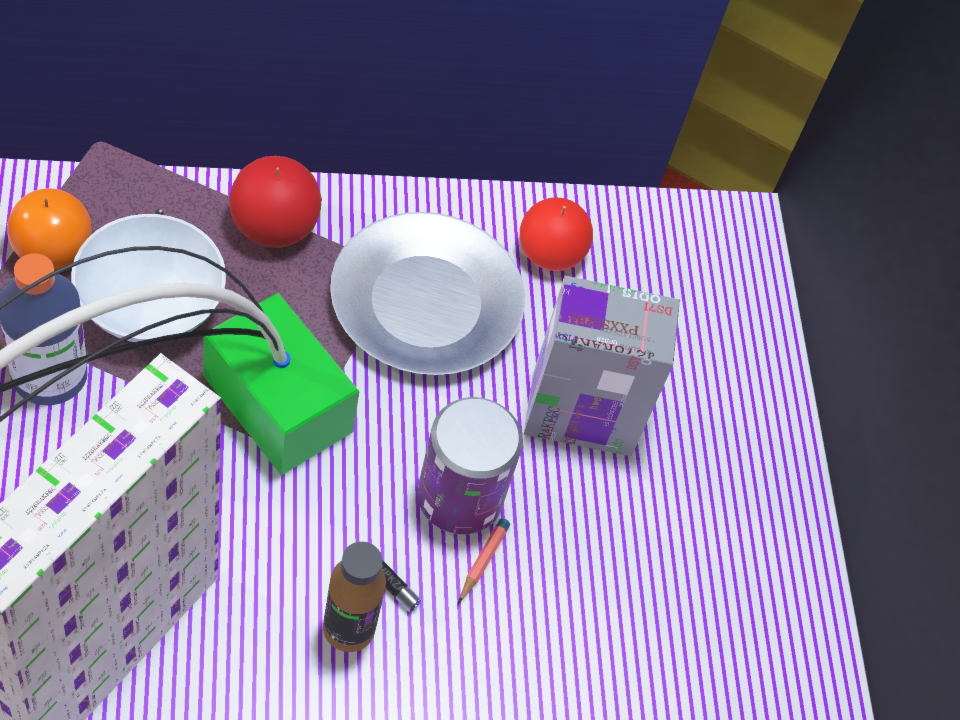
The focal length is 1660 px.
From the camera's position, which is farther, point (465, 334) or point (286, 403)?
point (465, 334)

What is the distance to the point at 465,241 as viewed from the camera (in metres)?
1.54

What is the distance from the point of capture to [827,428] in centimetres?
149.0

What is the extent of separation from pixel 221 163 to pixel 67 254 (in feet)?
2.10

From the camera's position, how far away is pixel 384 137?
80.13 inches

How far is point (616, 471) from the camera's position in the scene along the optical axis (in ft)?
4.76

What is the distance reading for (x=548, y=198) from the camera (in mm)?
1533

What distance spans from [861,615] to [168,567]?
0.58 m

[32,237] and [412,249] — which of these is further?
[412,249]

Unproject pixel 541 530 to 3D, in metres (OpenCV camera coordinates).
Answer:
(0.052, 0.145, 1.411)

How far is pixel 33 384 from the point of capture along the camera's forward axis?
4.522 feet

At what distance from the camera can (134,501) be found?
1080 mm

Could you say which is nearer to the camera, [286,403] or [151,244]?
[286,403]

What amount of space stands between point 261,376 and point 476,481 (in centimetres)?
20.2

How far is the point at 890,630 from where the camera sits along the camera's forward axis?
1.34m

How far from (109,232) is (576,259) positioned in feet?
1.38

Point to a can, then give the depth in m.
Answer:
[469,465], 1.308 m

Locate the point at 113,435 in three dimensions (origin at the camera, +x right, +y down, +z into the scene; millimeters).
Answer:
(-237, 49, 1074)
